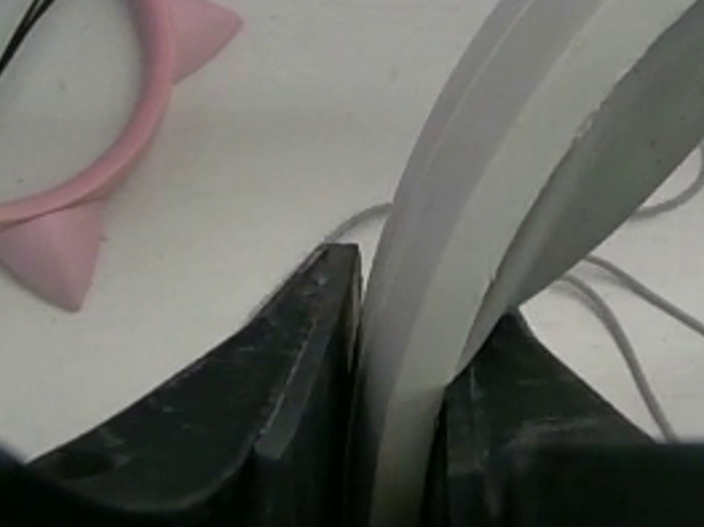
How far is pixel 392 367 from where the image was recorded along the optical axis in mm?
98

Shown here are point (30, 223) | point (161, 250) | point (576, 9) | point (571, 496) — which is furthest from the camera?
point (161, 250)

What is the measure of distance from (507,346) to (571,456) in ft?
0.23

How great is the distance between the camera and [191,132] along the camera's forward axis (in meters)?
0.53

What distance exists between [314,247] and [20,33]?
0.591ft

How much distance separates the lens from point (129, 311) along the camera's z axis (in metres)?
0.50

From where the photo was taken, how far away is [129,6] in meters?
0.54

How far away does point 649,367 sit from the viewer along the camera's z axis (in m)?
0.53

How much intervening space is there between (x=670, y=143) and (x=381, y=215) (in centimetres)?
42.2

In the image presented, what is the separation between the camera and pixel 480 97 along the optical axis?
0.10m

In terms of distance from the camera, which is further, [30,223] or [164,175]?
[164,175]

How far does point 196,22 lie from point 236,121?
54mm

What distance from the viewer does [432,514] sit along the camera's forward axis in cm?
9.5

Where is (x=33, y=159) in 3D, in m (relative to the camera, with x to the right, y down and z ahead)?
(-0.151, -0.051, 0.513)

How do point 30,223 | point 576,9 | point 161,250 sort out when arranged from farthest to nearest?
point 161,250
point 30,223
point 576,9

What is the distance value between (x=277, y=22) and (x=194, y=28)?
1.88 inches

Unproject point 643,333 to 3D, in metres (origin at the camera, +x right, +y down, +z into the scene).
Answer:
(0.149, 0.035, 0.531)

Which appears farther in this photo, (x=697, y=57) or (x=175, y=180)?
(x=175, y=180)

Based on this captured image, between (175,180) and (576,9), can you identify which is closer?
(576,9)

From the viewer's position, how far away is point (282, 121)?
537mm

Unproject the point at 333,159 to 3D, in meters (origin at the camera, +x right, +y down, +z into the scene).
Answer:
(-0.009, -0.054, 0.535)

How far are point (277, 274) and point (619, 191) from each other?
1.347 ft

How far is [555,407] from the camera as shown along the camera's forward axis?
0.09m
